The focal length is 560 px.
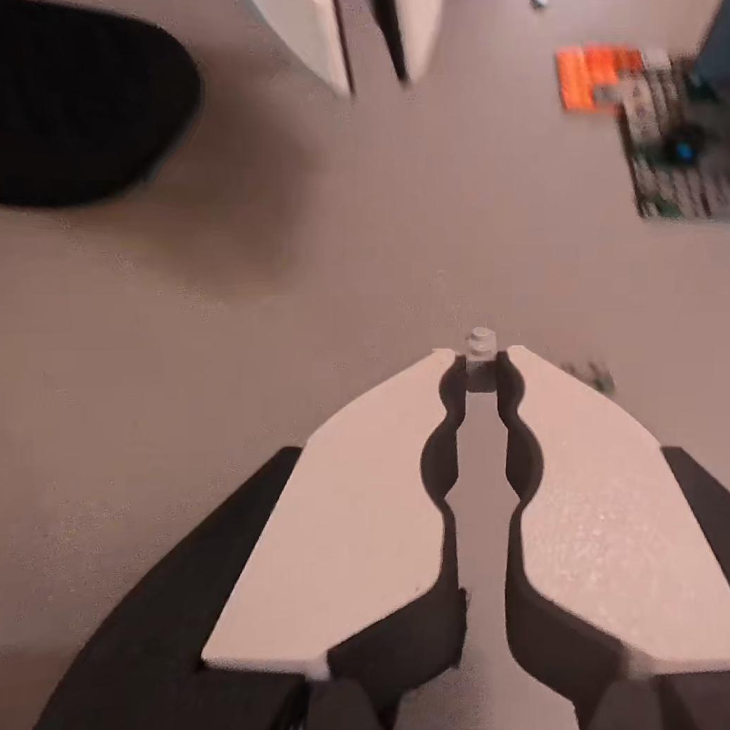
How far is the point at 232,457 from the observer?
0.744 ft

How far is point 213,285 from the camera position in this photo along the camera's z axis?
27.0 centimetres

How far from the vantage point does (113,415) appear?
243 millimetres

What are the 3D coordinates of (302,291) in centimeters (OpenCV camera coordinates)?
(-2.2, -3.1, 26.3)

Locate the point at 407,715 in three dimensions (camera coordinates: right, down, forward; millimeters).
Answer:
(16, 111, 173)

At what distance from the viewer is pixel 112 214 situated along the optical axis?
11.71 inches

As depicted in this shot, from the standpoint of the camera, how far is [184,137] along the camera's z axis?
32.0cm

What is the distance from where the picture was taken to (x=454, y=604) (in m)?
0.072

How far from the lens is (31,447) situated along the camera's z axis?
0.240 m

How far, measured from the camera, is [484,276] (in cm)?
25.4

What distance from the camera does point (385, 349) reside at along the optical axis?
0.242 m
